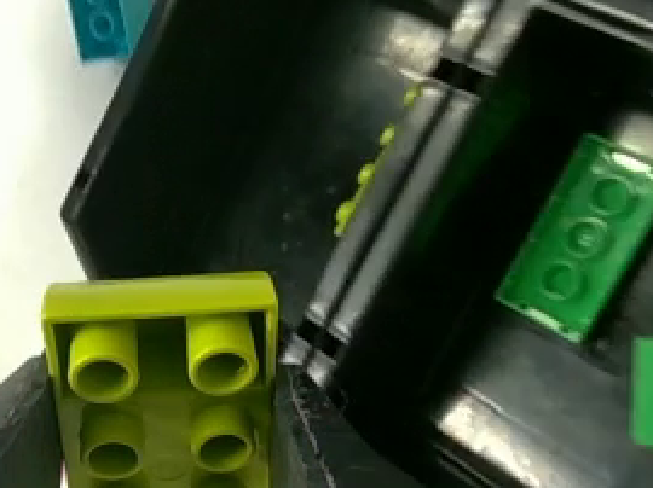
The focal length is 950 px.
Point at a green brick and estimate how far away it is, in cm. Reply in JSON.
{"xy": [608, 204], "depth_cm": 31.1}
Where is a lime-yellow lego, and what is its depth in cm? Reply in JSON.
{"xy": [158, 361], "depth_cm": 14.1}
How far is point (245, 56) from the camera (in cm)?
37.3
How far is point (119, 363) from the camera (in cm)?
14.1
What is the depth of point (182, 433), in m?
0.147
